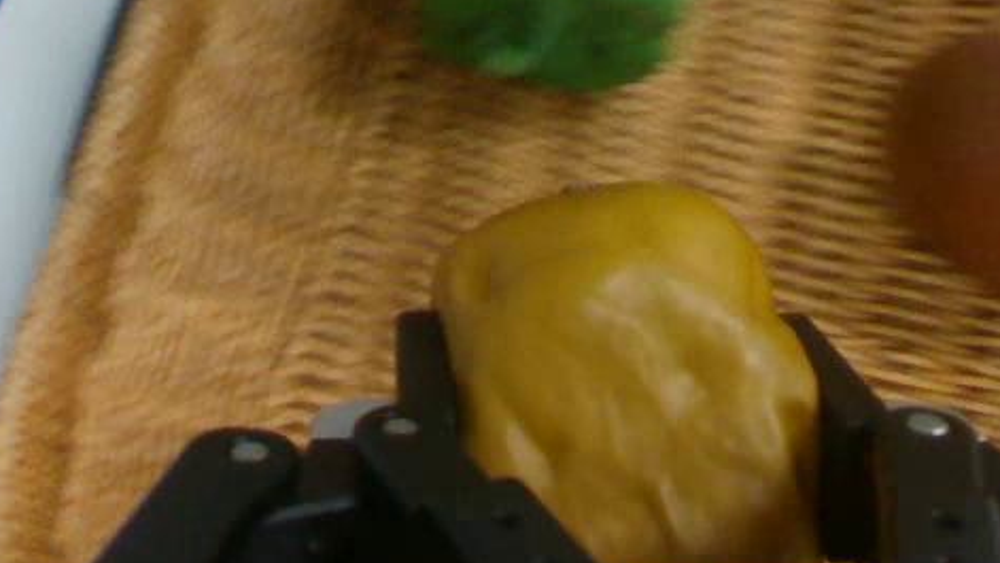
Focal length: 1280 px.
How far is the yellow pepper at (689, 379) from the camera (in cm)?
15.3
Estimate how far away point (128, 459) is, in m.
0.299
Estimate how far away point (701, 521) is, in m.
0.145
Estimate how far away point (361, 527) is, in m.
0.129
